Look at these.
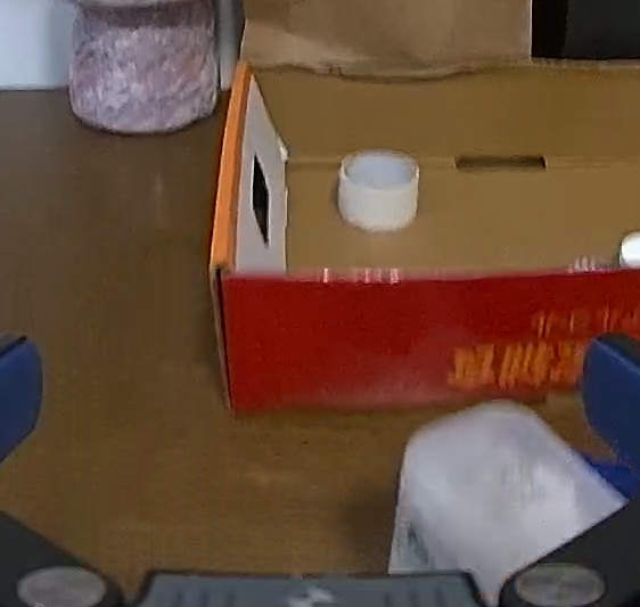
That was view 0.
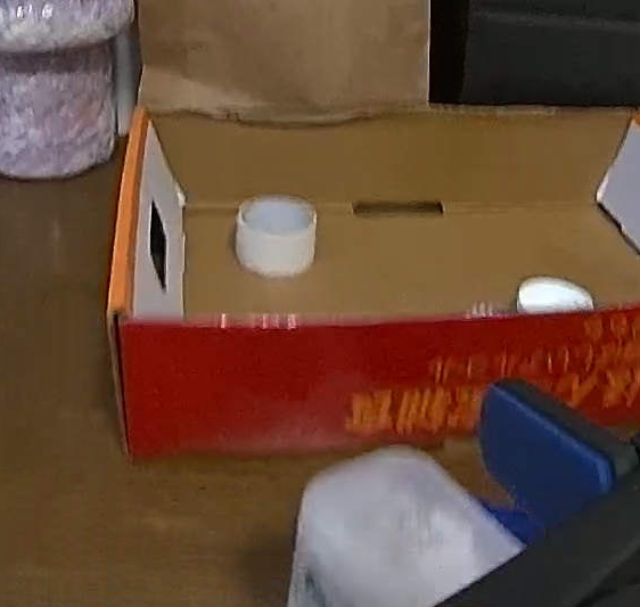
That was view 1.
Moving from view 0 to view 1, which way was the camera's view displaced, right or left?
right
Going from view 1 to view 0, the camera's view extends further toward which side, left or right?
left
